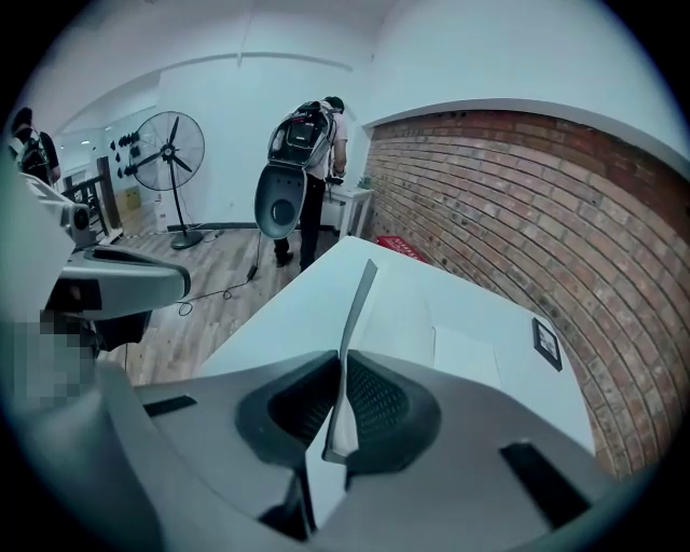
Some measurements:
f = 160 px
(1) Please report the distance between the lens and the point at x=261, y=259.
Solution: 155.1 centimeters.
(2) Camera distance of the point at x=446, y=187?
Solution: 77.5 centimeters.
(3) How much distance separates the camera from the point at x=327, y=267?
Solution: 34.5 centimeters.
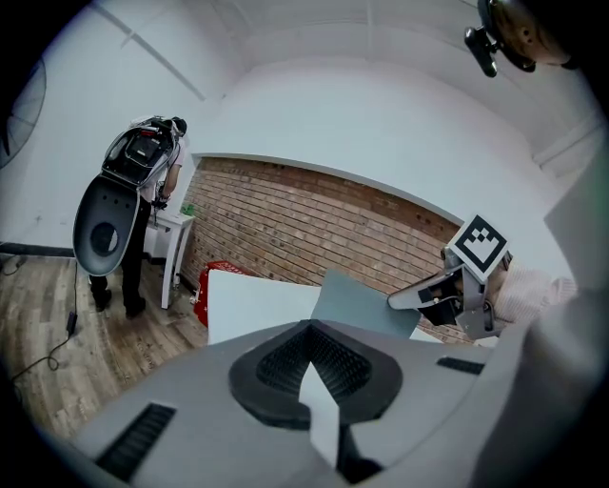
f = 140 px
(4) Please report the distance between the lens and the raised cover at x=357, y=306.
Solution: 21.5 centimeters.
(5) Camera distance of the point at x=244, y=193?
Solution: 116.9 centimeters.
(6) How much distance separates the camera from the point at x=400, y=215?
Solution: 84.9 centimeters.
